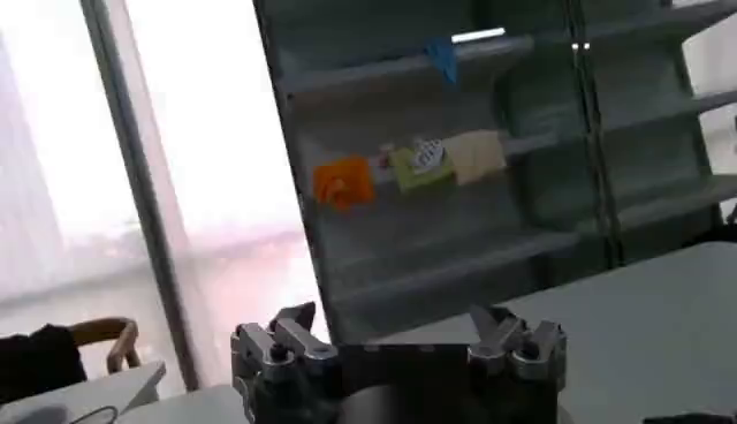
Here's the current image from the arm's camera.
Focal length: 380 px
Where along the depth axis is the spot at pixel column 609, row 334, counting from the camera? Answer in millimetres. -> It's 522 millimetres away.
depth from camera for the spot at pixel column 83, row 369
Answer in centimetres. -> Somewhere near 147.9 centimetres.
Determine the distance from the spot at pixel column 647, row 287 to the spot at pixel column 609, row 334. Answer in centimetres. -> Close to 19.3 centimetres.
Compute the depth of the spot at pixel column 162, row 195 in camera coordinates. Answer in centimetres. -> Roughly 168.6 centimetres.
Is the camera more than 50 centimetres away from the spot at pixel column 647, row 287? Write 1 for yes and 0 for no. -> 1
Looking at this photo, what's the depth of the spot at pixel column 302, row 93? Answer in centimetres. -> Maybe 126.6 centimetres.
